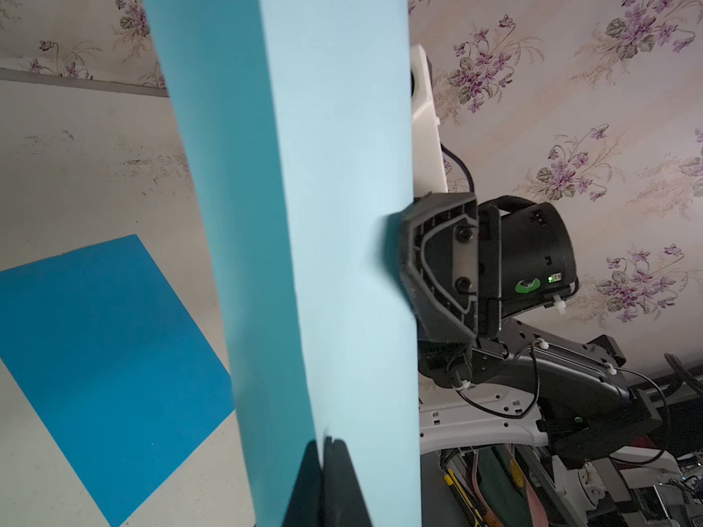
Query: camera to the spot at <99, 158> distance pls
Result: 0.523 metres
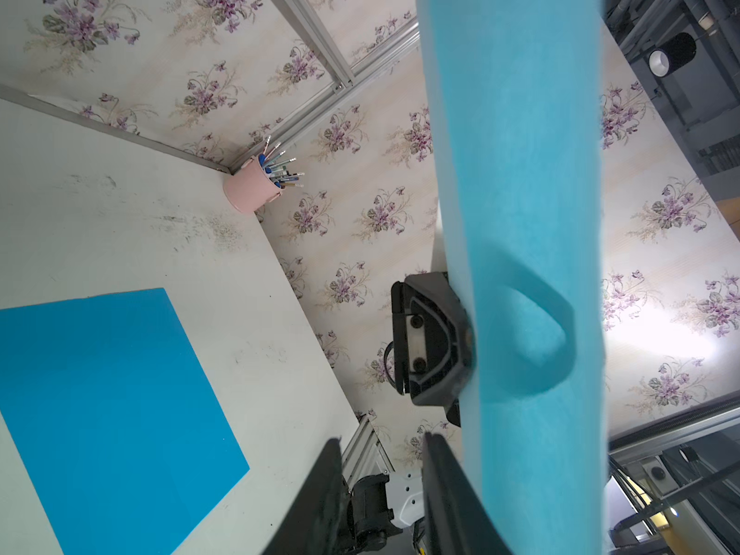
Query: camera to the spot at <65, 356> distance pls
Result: 0.368 metres
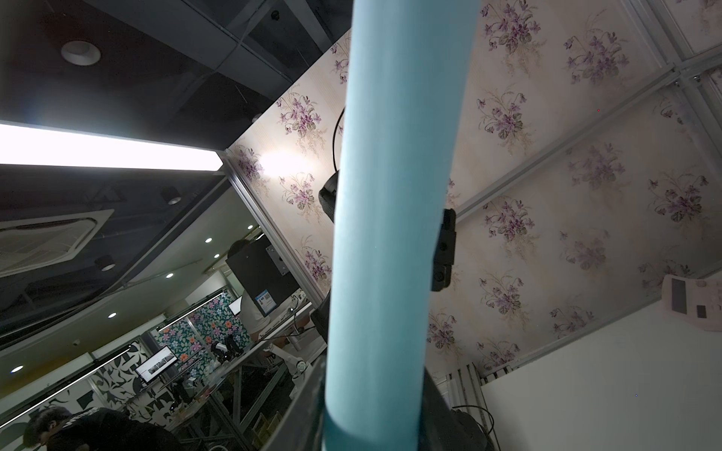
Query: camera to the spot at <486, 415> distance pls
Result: 0.592 metres
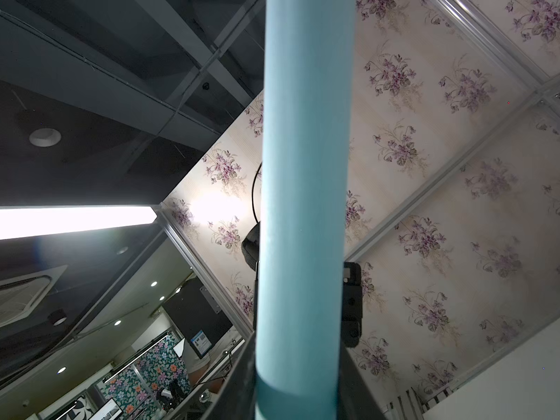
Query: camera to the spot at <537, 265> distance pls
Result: 0.593 metres
